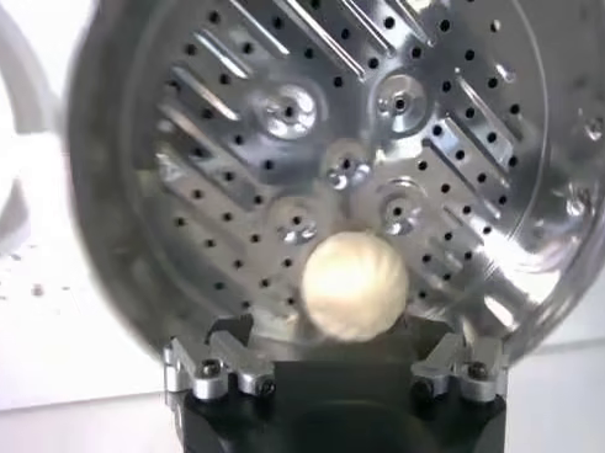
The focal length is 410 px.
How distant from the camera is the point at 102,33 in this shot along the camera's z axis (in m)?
0.189

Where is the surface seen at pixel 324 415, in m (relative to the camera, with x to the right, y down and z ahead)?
(0.007, 0.063, 0.134)

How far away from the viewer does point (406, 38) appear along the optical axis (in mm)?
247

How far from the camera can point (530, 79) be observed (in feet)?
0.857

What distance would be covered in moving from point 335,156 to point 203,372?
6.73 inches

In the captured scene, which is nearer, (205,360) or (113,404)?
(205,360)

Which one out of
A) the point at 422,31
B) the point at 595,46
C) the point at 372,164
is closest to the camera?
the point at 595,46

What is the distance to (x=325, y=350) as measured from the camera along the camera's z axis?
0.290m

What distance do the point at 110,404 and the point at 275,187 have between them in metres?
0.384

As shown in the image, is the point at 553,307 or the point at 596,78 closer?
the point at 596,78

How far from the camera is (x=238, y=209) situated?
0.282m

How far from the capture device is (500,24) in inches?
9.79

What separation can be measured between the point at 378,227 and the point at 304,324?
3.58 inches

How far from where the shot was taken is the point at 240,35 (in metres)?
0.240

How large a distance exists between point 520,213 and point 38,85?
1.390ft

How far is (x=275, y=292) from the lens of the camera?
1.000 ft

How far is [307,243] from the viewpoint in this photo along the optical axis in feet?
0.964

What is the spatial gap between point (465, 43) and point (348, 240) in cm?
14.4

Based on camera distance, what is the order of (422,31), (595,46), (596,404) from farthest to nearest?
(596,404)
(422,31)
(595,46)

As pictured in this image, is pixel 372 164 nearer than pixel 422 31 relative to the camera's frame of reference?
No

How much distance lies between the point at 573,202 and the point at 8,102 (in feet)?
1.466

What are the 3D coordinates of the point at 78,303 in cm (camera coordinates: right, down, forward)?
(-24.6, 8.5, 45.1)

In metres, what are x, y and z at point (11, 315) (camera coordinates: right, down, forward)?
(-0.318, 0.098, 0.449)
